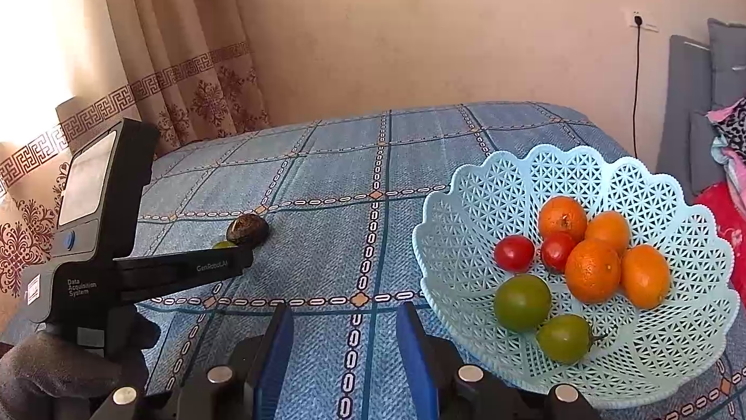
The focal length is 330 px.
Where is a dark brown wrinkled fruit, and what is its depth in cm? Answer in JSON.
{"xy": [250, 228], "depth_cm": 29.5}
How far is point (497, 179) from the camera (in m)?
0.235
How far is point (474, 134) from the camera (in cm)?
38.4
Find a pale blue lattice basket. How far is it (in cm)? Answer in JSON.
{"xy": [511, 192], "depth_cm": 23.5}
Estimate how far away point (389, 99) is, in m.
1.112
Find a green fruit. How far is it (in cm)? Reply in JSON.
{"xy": [523, 300], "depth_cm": 15.7}
